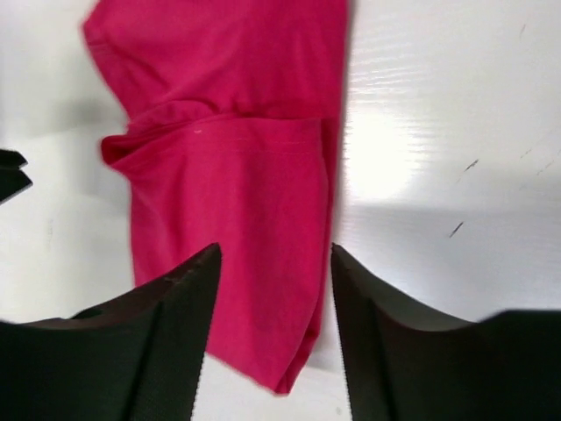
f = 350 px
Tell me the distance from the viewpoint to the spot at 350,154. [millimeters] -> 214 millimetres.
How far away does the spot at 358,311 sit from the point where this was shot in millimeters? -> 95 millimetres.
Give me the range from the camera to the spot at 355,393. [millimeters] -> 100 millimetres.
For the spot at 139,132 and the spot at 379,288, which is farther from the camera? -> The spot at 139,132.
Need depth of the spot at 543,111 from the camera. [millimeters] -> 165 millimetres.
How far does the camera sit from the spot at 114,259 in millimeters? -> 349 millimetres.
